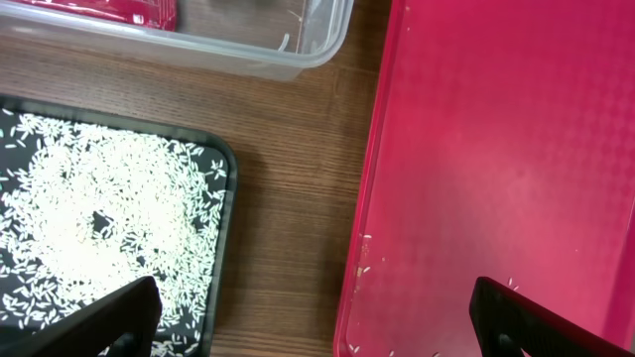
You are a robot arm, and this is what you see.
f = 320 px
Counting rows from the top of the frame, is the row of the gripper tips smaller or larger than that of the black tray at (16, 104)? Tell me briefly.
The row number is larger for the gripper tips.
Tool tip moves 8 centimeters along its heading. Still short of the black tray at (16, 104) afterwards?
Yes.
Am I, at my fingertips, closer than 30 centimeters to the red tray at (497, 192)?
Yes.
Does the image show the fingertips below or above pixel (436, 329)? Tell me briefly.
The fingertips appear above pixel (436, 329) in the image.
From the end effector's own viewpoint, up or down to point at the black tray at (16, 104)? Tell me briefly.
Up, as the camera sees it.
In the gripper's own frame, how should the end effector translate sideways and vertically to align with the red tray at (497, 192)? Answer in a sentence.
Shift 16.0 centimeters to the right and 6.4 centimeters down.
